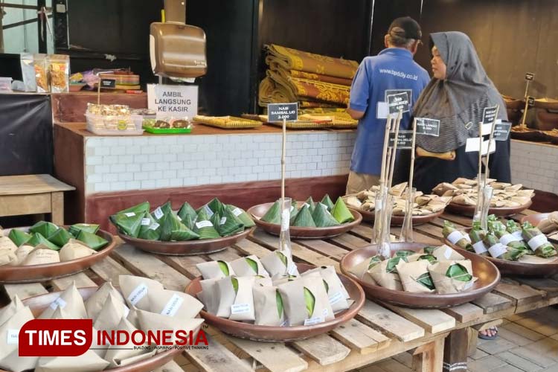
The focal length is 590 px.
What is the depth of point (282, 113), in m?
1.978
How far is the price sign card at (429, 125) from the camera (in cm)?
222.1
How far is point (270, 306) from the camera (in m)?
1.363
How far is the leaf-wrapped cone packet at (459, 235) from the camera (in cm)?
209.2
